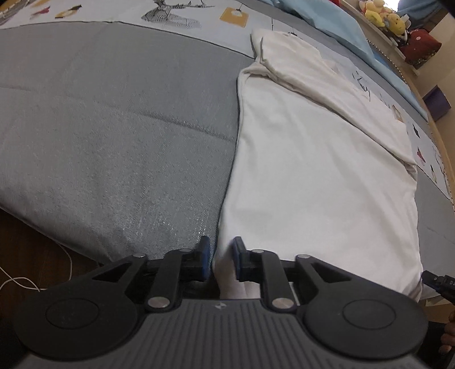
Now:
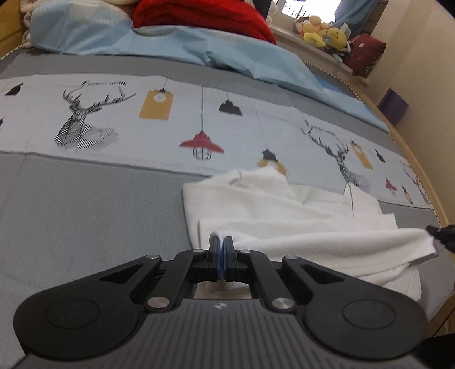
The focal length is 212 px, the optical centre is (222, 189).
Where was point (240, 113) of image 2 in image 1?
hidden
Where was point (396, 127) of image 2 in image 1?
[435, 122]
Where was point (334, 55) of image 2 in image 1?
[391, 38]
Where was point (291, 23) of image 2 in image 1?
[355, 1]
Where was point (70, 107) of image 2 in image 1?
[155, 2]
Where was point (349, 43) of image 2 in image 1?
[407, 32]
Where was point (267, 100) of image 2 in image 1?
[326, 45]
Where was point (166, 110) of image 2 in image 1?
[242, 22]
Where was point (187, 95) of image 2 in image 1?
[260, 19]
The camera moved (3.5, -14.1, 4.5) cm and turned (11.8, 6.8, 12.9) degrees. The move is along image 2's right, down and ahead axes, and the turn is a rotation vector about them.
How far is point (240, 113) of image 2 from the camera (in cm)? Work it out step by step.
Match in image 1: hidden, so can't triangulate
Depth: about 48.3 cm
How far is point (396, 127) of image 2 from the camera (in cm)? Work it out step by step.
Match in image 1: (435, 122)
Lens distortion: too large to triangulate
Depth: about 115.2 cm
